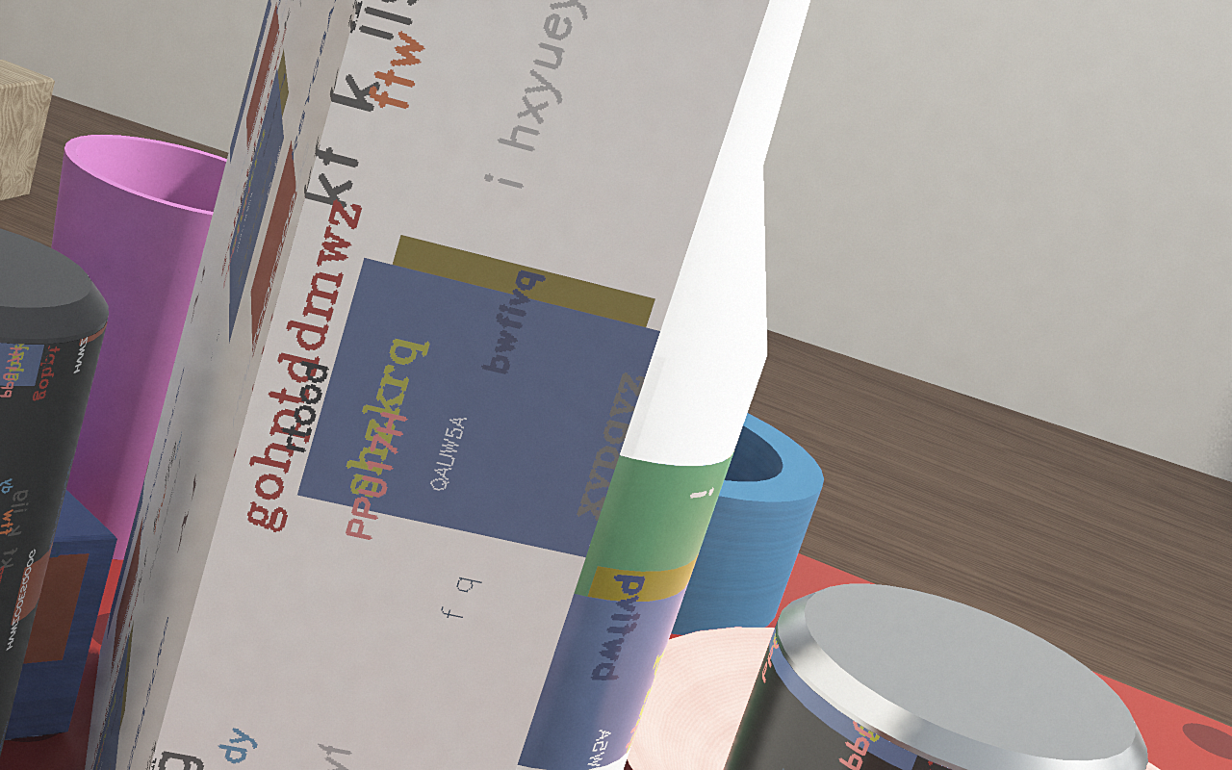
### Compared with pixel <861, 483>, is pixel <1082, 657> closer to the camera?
Yes

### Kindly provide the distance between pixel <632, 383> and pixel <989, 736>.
That's roughly 0.11 m.

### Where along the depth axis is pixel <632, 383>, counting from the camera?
Maybe 0.31 m.

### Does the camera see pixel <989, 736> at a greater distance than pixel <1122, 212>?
No

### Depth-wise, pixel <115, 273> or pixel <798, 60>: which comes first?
Pixel <115, 273>, I think.

